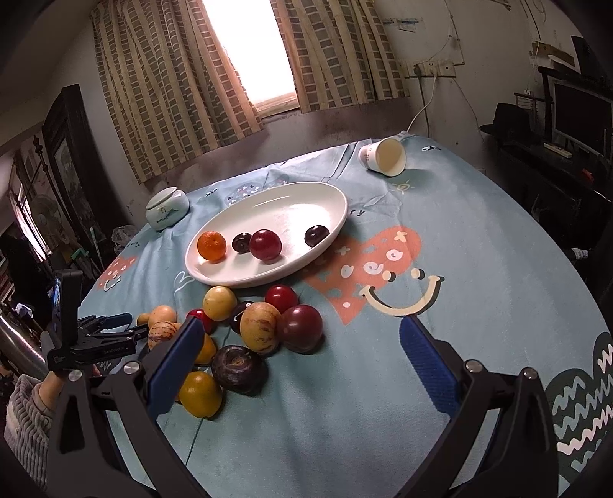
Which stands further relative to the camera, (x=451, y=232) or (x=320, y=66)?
(x=320, y=66)

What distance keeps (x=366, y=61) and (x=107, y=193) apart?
1.786 meters

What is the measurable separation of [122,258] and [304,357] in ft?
1.968

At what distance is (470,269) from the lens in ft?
0.619

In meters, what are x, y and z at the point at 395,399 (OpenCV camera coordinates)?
(0.065, 0.105, 0.133)

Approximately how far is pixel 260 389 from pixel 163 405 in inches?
5.03

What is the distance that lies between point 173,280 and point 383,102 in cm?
106.8

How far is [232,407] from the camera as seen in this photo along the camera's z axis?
0.163m

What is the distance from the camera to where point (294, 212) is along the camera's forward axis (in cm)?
39.4

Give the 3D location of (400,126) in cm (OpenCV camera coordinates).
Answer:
(45.8, -58.4, 93.0)

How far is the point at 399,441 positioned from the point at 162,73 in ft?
4.646

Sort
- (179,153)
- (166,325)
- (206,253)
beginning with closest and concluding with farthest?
1. (166,325)
2. (206,253)
3. (179,153)

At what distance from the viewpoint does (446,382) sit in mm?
62

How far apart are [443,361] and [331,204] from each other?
305 mm

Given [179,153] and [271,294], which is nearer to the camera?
[271,294]

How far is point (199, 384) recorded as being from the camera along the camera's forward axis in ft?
0.512

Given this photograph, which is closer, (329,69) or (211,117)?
(329,69)

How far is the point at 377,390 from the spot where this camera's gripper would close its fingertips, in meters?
0.085

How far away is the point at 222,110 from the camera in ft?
2.881

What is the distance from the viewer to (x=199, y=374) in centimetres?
16.5

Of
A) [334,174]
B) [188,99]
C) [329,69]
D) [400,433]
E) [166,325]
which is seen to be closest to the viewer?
[400,433]

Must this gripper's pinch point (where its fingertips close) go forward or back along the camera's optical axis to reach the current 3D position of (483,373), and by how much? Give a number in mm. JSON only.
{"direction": "back", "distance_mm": 74}

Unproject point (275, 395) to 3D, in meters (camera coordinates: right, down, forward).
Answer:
(-0.022, 0.117, 0.164)

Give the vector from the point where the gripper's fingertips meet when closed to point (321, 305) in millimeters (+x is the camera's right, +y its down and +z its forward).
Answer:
(16, 17, 98)

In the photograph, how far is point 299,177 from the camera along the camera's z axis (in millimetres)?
507

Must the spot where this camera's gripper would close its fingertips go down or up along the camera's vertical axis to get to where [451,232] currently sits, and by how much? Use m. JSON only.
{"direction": "up", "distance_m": 0.057}

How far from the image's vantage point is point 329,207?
35.3 cm
